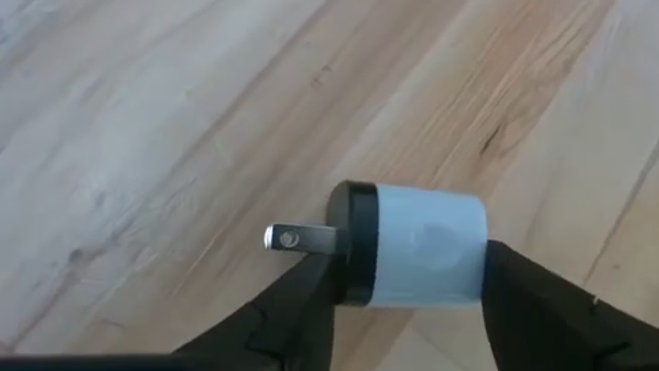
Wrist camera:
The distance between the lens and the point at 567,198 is 14.6cm.
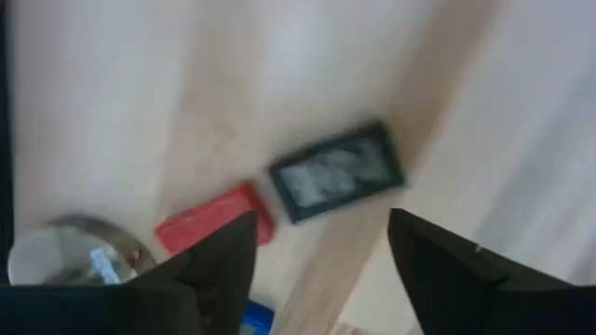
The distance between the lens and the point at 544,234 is 16.0cm.
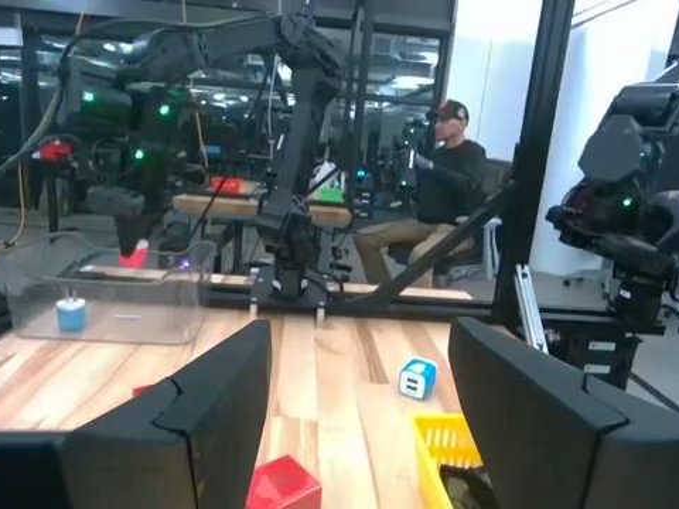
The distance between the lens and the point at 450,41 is 429.3cm.
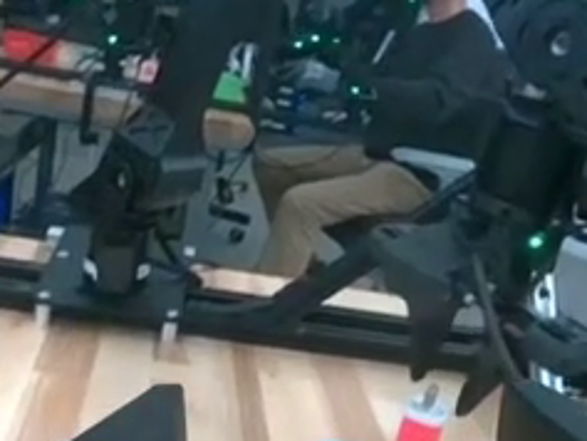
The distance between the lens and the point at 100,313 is 68.2cm.
